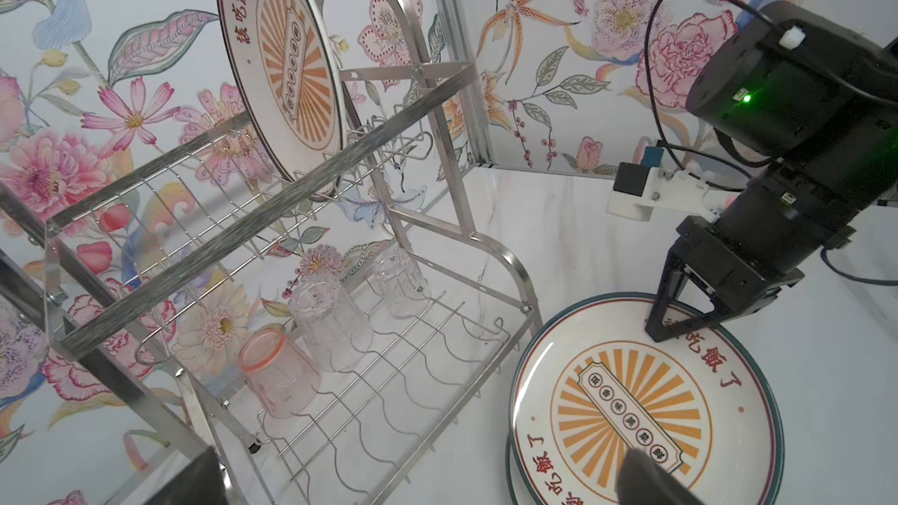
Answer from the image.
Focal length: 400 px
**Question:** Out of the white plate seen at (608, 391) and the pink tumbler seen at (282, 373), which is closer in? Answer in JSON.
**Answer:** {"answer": "white plate"}

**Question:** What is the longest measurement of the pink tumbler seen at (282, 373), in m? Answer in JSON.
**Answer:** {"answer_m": 0.099}

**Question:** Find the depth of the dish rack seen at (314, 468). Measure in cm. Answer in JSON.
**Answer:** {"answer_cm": 47.1}

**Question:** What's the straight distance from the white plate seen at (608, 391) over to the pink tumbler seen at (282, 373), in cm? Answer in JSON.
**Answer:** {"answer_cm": 33.6}

